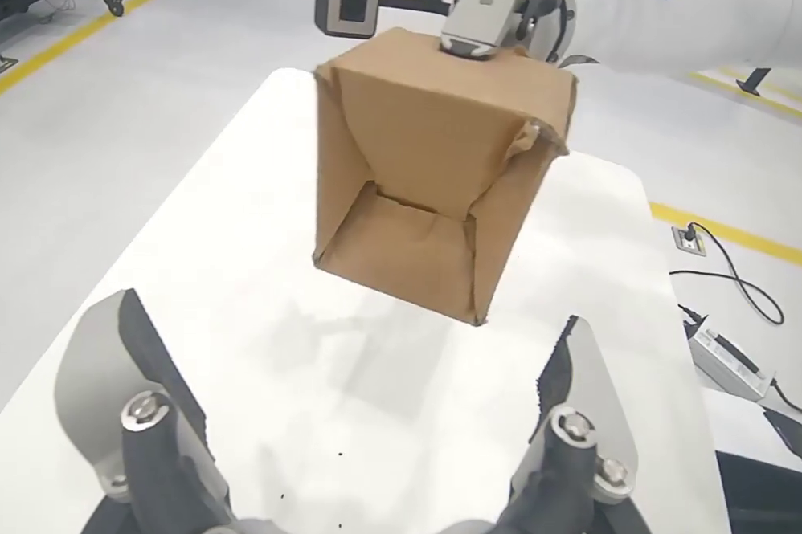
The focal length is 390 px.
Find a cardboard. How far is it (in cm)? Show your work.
Pixel: (438, 148)
Edges: (318, 125), (531, 201)
Apparent size = sqrt((531 - 318)**2 + (201 - 125)**2) = 226 px
True size ~ 7.4 cm
Distance from the camera = focal length * true size / apparent size = 390 * 7.4 / 226 = 12.8 cm
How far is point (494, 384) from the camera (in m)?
0.346
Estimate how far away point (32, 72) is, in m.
1.538
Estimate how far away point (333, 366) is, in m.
0.332
